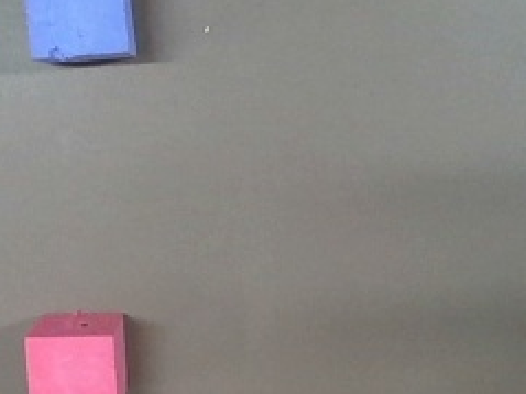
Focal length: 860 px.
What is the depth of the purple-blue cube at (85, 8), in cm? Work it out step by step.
Actual size: about 6.4 cm
Edge pixels: (28, 14), (131, 4)
Apparent size = sqrt((131 - 28)^2 + (14 - 4)^2) = 103 px
Depth = focal length * actual size / apparent size = 860 * 6.4 / 103 = 53.4 cm
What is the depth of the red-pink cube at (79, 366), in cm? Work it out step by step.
Actual size: about 6.6 cm
Edge pixels: (27, 366), (124, 366)
Apparent size = 124 - 27 = 97 px
Depth = focal length * actual size / apparent size = 860 * 6.6 / 97 = 58.5 cm
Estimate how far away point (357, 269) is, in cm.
61.2
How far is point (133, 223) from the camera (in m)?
0.610
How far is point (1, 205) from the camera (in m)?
0.611
